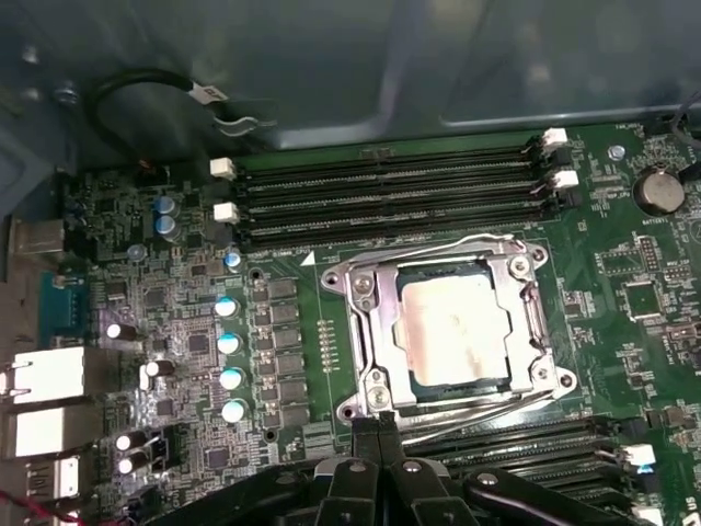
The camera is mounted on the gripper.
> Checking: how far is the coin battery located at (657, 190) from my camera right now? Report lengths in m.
I'd estimate 0.20 meters.
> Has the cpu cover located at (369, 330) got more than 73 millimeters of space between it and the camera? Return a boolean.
true
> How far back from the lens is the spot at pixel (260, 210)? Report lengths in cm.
Its depth is about 19 centimeters.
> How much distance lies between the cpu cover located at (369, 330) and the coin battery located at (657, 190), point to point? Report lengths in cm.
My estimate is 15 centimeters.
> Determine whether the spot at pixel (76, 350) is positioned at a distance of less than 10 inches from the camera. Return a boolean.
true
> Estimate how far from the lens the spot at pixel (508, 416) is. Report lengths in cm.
Estimated at 18 centimeters.
